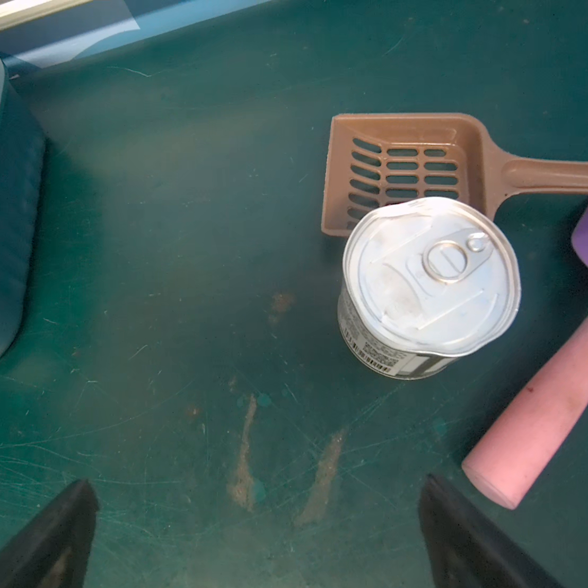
how should the end effector move to reach the can, relative to itself

right: 86 millimeters, then up: 19 millimeters, then forward: 91 millimeters

